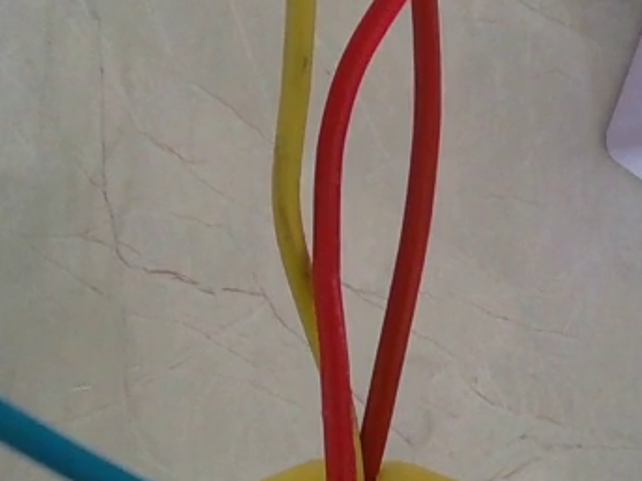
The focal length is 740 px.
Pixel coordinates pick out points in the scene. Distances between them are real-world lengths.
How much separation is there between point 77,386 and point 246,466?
0.146ft

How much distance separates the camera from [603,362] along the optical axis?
0.226 metres

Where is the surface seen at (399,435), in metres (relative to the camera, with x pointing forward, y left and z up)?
(0.196, -0.021, -0.052)

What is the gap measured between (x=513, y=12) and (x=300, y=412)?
12.8 centimetres

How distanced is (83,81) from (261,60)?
4.2 centimetres

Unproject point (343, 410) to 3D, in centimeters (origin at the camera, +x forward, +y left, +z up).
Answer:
(7.4, -0.2, -1.7)

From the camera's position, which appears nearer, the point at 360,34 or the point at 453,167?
the point at 360,34

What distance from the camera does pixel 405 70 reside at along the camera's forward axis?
195 millimetres

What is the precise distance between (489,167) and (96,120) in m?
0.107

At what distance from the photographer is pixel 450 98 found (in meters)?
0.201

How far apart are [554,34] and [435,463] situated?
0.130 metres

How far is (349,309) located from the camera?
19.0 cm

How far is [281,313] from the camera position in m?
0.182

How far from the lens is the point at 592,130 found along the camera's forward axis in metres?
0.223

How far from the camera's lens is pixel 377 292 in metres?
0.193

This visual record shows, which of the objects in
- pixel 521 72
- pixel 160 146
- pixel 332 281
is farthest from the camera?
pixel 521 72

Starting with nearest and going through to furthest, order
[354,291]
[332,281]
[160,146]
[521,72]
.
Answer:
[332,281] → [160,146] → [354,291] → [521,72]

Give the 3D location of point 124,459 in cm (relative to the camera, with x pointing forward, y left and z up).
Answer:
(16.7, 4.4, -4.9)

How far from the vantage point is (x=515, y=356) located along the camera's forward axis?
0.212 meters

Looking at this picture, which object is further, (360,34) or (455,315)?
(455,315)

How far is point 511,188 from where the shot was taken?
21.0cm

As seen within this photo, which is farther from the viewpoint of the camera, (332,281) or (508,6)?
(508,6)

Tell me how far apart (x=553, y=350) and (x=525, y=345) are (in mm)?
11
